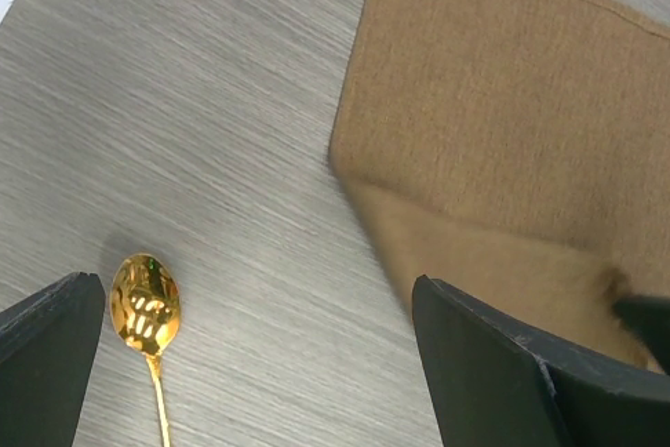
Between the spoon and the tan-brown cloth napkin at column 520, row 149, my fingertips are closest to the spoon.
